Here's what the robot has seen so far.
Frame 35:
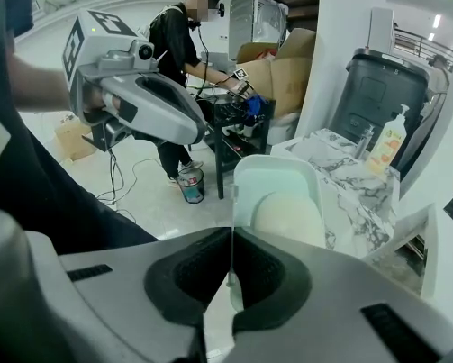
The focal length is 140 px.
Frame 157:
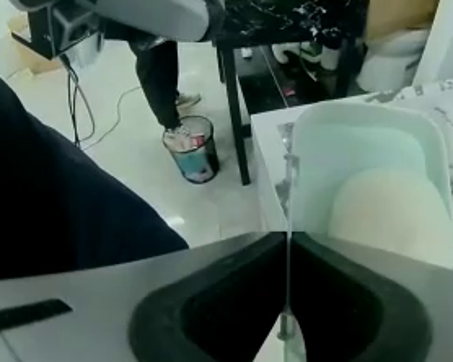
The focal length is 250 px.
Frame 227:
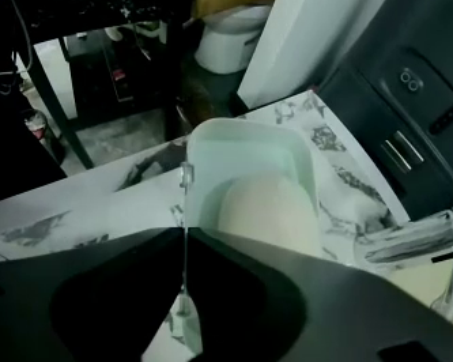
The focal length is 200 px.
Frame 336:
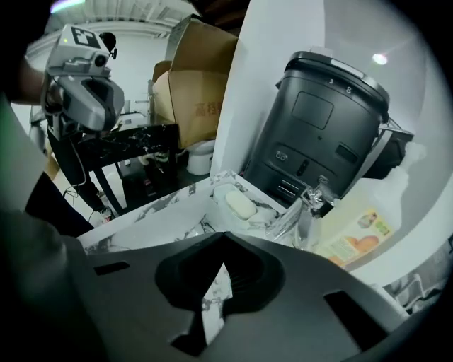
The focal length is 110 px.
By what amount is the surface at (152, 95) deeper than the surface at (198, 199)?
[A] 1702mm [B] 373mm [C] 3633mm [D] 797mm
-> B
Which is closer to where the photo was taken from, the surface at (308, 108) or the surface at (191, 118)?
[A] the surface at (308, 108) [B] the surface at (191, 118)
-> A
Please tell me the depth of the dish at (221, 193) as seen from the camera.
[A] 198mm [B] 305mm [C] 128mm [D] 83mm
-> B
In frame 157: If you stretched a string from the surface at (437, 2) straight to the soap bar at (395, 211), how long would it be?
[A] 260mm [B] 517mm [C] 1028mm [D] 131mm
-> C
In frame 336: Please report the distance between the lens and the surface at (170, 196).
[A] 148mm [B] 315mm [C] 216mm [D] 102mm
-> C
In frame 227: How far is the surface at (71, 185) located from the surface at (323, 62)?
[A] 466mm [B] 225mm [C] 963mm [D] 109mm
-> C
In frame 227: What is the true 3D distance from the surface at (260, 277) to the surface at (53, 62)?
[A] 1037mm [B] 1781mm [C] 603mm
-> B
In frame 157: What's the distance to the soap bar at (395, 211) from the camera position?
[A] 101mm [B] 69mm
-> A
